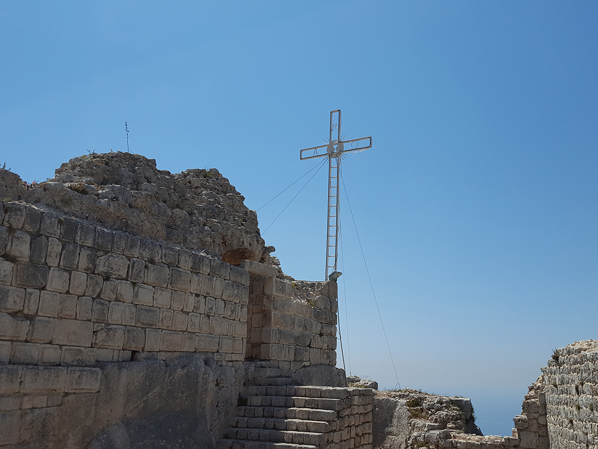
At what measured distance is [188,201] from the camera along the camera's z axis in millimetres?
10415

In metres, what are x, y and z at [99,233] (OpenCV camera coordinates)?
(-2.85, 0.13, 8.22)

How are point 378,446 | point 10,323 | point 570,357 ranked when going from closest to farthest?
point 10,323 → point 570,357 → point 378,446

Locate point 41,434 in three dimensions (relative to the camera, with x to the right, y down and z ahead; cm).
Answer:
(-321, 263, 723)

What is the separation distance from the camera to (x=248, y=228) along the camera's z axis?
11.5m

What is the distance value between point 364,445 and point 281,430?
6.88 ft

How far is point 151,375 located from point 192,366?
2.78ft

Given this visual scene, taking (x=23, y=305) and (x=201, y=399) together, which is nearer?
(x=23, y=305)

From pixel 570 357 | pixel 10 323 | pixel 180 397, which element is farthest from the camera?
pixel 570 357

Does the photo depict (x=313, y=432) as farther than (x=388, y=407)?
No

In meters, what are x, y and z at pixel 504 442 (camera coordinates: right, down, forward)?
(4.69, 4.97, 12.64)

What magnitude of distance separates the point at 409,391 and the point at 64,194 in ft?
35.1

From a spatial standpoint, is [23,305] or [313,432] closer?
[23,305]

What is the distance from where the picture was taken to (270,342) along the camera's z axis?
36.7ft

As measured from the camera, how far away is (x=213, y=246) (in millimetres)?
10509

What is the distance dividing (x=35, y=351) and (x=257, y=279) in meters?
5.04

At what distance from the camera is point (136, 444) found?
319 inches

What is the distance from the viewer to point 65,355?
7571mm

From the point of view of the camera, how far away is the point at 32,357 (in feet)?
23.7

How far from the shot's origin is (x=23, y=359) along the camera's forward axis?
711cm

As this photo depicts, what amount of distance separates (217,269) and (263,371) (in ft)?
7.39

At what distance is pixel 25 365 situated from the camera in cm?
707

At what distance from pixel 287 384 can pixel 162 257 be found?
143 inches
